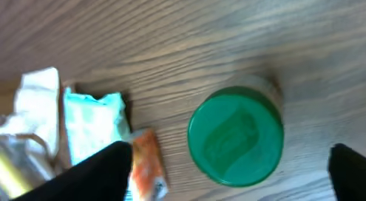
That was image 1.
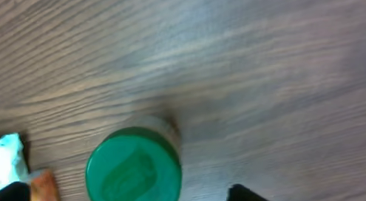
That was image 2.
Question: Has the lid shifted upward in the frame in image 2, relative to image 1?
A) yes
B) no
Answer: B) no

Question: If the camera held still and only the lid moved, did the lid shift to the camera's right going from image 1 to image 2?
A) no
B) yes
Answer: A) no

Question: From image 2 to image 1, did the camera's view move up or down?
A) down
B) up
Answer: A) down

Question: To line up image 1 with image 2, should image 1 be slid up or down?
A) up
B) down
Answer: B) down

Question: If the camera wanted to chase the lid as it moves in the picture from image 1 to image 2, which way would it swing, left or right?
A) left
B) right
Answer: A) left

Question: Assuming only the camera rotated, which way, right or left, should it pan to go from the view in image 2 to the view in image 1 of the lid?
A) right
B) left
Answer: B) left

